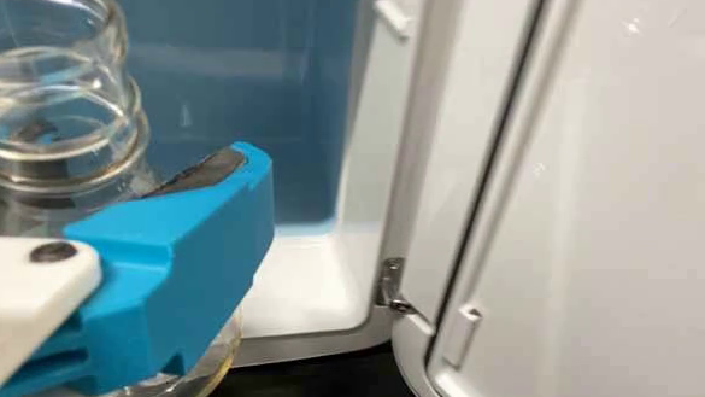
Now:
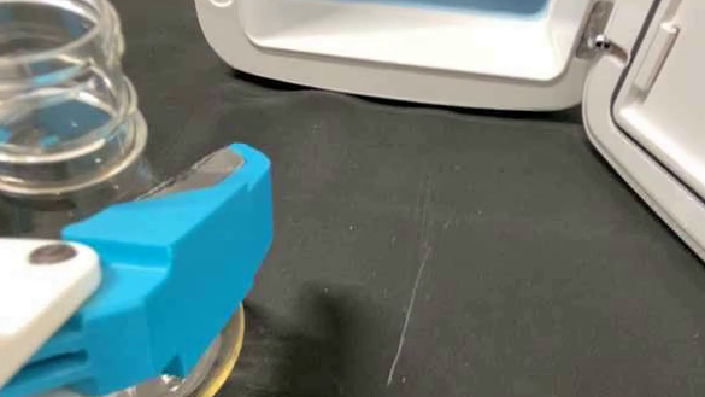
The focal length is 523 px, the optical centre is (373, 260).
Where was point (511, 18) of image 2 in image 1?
[299, 231]
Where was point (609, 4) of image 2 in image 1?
[400, 260]
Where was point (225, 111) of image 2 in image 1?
out of view
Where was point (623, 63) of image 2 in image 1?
[428, 329]
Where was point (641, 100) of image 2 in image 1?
[456, 372]
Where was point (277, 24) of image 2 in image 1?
out of view
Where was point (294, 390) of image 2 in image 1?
out of view
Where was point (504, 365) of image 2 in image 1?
out of view
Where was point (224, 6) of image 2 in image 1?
out of view
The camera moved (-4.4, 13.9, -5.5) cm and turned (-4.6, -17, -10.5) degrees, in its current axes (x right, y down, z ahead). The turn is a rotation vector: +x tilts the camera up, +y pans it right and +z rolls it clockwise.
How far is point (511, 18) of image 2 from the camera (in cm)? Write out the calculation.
Same point in image 1: (299, 231)
Lens distortion: small
Without the rotation = (299, 231) rotated by (4.6, 17, 10.5) degrees = (465, 190)
Disparity in y = 190 − 18 = 172 px
Pixels from centre = 190 − 260 = -70 px
Depth = (focal length × move down − pixels from centre × move ahead) ÷ disparity = (523 × 13.9 − (-70) × (-5.5)) ÷ 172 = (7269.7 − 385) ÷ 172 = 6884.7 ÷ 172 = 40.0 cm
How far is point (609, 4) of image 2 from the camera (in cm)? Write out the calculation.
Same point in image 1: (400, 260)
Lens distortion: small
Without the rotation = (400, 260) rotated by (4.6, 17, 10.5) degrees = (566, 237)
Disparity in y = 237 − 4 = 233 px
Pixels from centre = 237 − 260 = -23 px
Depth = (focal length × move down − pixels from centre × move ahead) ÷ disparity = (523 × 13.9 − (-23) × (-5.5)) ÷ 233 = (7269.7 − 126.5) ÷ 233 = 7143.2 ÷ 233 = 30.7 cm
